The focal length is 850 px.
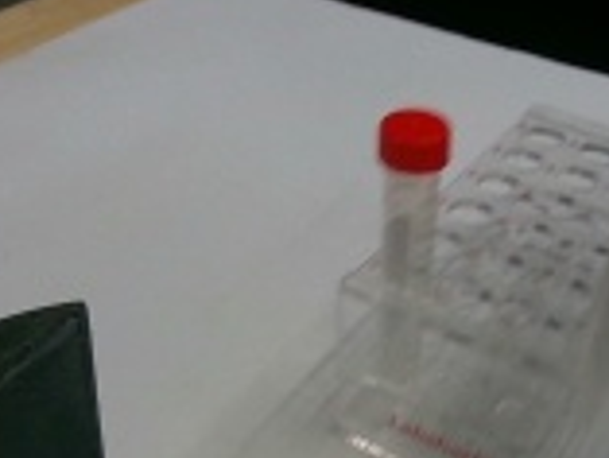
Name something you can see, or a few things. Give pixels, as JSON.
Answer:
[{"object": "clear plastic rack", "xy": [482, 324]}]

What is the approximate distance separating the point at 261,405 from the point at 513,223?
118 mm

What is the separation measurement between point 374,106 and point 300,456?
27.4cm

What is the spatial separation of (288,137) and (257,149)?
2.2cm

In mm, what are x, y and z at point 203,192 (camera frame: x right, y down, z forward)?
(-49, -18, 442)

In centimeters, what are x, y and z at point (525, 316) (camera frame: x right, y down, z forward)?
(7.1, 2.8, 26.0)

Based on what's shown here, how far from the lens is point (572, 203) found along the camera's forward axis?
0.316 meters

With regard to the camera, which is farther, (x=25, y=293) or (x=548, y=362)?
(x=25, y=293)

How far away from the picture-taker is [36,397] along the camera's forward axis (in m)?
0.079

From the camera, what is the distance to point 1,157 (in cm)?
46.5

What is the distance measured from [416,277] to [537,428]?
2.41 inches

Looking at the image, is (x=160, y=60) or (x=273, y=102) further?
(x=160, y=60)

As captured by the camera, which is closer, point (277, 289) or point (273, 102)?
point (277, 289)

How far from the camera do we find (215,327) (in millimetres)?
358

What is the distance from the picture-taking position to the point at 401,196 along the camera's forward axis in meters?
0.247

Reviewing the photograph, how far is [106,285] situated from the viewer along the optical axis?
38.0 cm

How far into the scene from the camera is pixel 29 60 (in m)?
0.559

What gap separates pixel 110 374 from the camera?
0.336 metres
